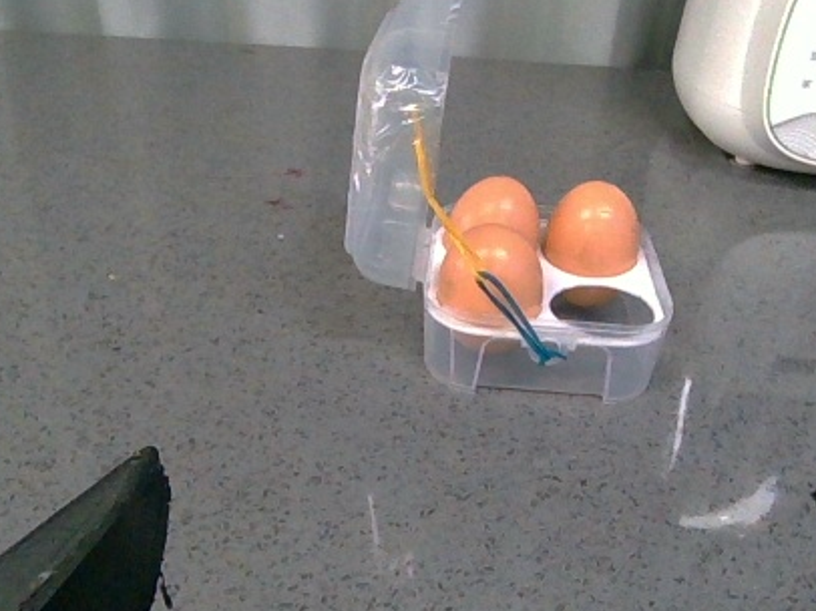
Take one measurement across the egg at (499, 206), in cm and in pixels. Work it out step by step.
Physical size ≈ 3.4 cm
Endpoints: (460, 198), (537, 215)
Size in pixels = sqrt((537 - 460)^2 + (215 - 198)^2) = 79 px
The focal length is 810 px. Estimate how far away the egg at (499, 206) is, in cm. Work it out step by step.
Depth = focal length * physical size / size in pixels = 810 * 3.4 / 79 = 34.9 cm
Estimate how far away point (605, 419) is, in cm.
31.5
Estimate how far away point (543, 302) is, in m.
0.32
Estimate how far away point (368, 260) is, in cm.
30.9
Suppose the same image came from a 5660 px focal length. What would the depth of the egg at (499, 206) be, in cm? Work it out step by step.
Depth = focal length * physical size / size in pixels = 5660 * 3.4 / 79 = 243.6 cm
